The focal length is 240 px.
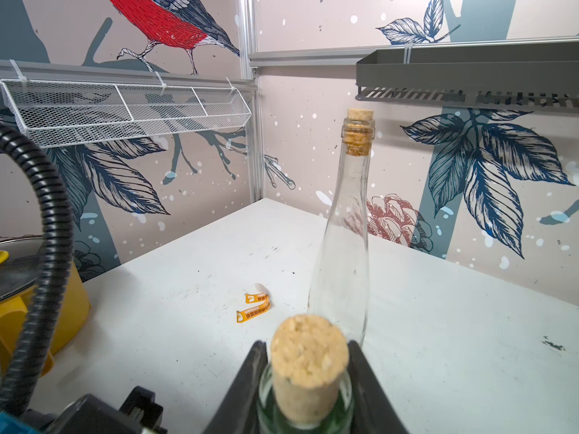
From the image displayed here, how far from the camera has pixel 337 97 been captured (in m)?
0.65

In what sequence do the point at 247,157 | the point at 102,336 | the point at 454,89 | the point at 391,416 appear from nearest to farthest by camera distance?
the point at 391,416, the point at 454,89, the point at 102,336, the point at 247,157

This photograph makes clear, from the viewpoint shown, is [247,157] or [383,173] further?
[247,157]

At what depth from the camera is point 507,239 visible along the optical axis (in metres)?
0.51

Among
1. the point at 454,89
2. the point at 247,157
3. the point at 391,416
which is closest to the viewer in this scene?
the point at 391,416

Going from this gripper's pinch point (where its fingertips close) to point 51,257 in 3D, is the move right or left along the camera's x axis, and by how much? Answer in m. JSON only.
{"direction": "left", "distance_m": 0.113}

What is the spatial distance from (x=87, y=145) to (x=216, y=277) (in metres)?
0.36

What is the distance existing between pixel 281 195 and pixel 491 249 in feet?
2.04

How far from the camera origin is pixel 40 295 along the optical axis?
11.4 centimetres

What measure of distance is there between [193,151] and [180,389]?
21.71 inches

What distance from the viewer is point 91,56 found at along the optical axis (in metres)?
0.49

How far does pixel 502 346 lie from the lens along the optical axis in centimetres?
37.5

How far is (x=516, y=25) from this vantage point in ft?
1.34

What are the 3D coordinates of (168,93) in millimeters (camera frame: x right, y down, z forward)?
(-269, -259, 562)

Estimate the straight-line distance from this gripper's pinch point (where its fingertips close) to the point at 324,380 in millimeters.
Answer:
38

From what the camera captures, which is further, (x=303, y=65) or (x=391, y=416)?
(x=303, y=65)

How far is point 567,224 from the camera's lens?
444 mm

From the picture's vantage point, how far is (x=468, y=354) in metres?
0.37

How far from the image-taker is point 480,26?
1.437ft

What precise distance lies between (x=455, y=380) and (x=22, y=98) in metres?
0.77

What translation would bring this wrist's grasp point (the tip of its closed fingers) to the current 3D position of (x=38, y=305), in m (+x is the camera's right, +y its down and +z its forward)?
(-0.115, -0.014, 0.017)

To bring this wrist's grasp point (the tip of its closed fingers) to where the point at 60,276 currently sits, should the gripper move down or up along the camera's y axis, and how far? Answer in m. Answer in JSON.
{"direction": "up", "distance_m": 0.025}

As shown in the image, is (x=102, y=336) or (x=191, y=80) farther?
(x=191, y=80)

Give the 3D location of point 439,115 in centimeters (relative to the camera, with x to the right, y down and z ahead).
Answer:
(33.7, -21.2, 52.1)

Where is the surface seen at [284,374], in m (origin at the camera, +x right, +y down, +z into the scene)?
(-0.001, 0.036, 0.061)

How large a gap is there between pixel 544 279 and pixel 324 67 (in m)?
0.69

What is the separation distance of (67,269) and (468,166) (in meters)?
0.66
